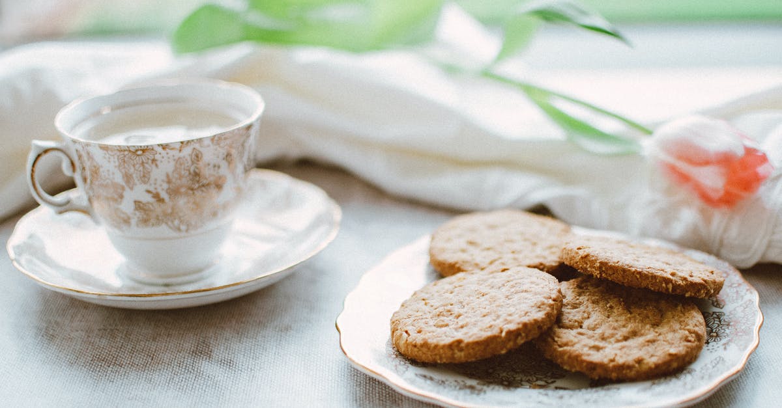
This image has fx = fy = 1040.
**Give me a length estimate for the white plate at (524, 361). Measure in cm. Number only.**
15.2

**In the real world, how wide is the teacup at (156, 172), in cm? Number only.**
8.5

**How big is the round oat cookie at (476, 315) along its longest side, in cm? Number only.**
6.5

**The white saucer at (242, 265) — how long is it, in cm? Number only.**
14.8

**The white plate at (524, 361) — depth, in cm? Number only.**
39.6

